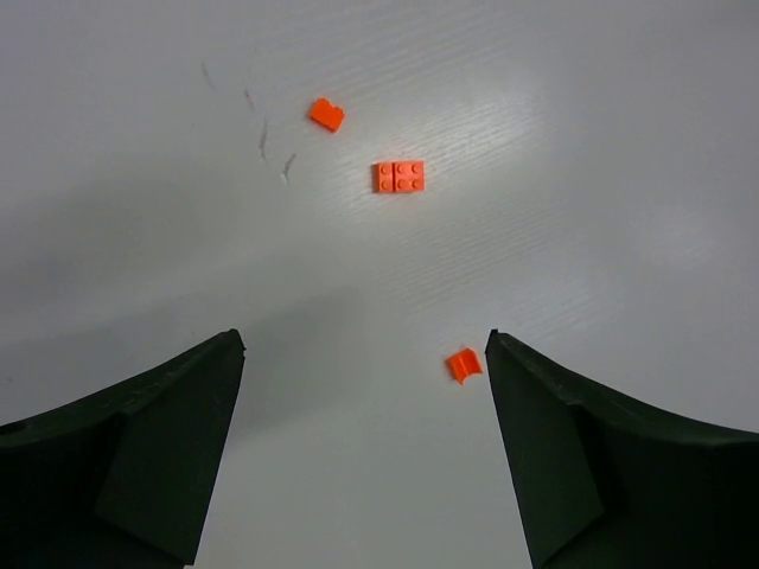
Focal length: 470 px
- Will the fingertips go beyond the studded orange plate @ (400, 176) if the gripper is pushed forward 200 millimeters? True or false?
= true
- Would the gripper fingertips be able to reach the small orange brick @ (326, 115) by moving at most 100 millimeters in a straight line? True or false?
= false
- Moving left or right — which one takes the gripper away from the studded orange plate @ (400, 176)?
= left
